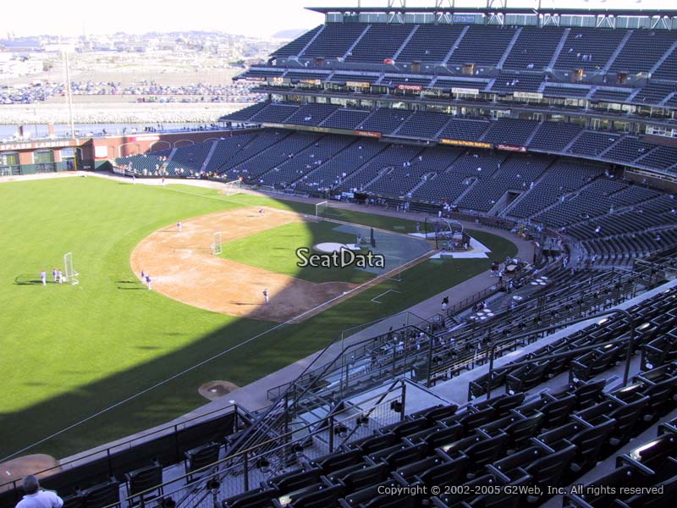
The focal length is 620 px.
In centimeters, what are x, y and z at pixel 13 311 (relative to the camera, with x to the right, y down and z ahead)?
(-1866, 332, 3556)

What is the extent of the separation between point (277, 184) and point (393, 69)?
21.4m

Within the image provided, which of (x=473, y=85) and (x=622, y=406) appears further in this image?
(x=473, y=85)

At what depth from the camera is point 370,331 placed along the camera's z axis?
33.1 m

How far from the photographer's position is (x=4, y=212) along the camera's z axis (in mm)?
59000

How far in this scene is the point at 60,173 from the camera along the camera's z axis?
258ft

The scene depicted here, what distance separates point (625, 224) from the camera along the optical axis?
48.1m

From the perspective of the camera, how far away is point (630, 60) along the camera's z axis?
64375mm

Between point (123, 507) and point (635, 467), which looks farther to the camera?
point (123, 507)

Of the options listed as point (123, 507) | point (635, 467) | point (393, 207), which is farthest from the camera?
point (393, 207)

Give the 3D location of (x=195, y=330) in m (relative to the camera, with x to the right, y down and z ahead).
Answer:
(-7.81, 4.19, 33.94)

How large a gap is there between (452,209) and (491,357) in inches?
1915

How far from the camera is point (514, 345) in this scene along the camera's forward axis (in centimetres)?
2222

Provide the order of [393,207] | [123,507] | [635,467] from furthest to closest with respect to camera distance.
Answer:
[393,207] > [123,507] > [635,467]

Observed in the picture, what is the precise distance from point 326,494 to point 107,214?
55195mm

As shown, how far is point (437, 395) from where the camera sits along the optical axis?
1530 cm

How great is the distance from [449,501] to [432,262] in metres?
39.0

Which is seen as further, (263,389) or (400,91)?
(400,91)

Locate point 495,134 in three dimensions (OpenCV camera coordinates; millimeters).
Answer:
(17375, -13254, 68625)

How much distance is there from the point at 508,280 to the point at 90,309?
26.6 meters

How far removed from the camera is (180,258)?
47.0m

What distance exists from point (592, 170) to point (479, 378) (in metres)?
51.5

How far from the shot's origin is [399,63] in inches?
3118
